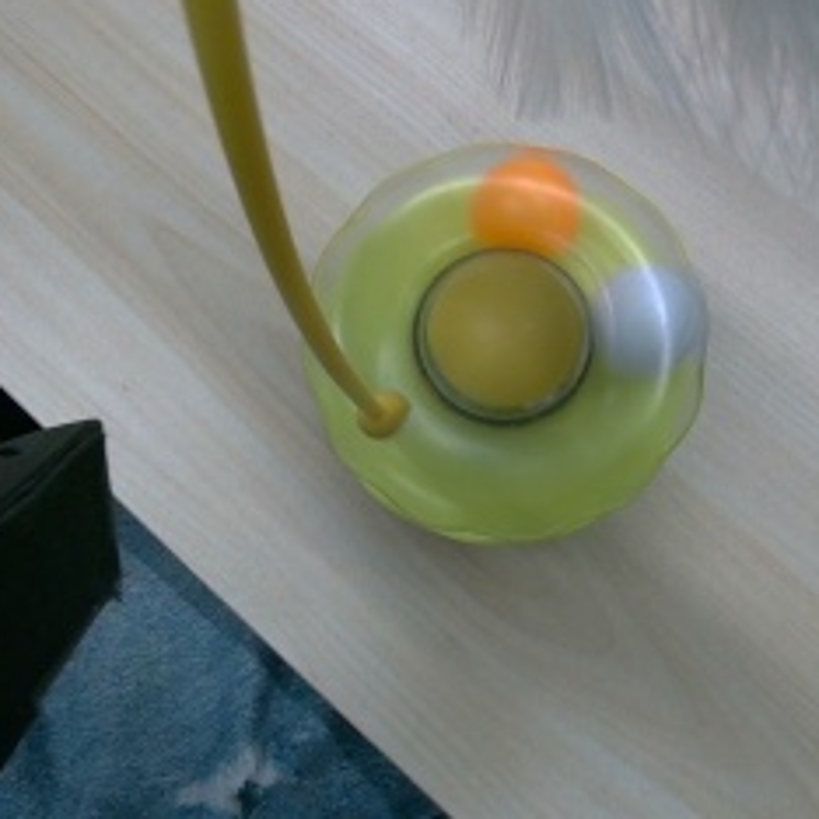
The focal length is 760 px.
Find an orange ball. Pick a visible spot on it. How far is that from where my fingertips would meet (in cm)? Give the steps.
Where the fingertips would meet: at (471, 443), depth: about 11.2 cm
Orange ball: at (526, 201), depth: about 16.1 cm
Forward = object depth - fingertip depth = 16.1 - 11.2 = 4.9 cm
Right of the fingertips: about 1.5 cm
Down from the fingertips: about -4.8 cm
Distance = sqrt(forward^2 + right^2 + down^2) = sqrt(4.9^2 + 1.5^2 + (-4.8)^2) = 7.0 cm
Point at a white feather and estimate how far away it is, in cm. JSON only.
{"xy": [792, 50], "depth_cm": 21.6}
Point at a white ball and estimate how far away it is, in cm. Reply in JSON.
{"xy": [652, 316], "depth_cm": 15.6}
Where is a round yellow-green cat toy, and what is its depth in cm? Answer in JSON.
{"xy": [509, 383], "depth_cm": 15.6}
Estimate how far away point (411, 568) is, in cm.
20.6
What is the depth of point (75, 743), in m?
0.24
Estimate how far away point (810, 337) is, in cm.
20.6
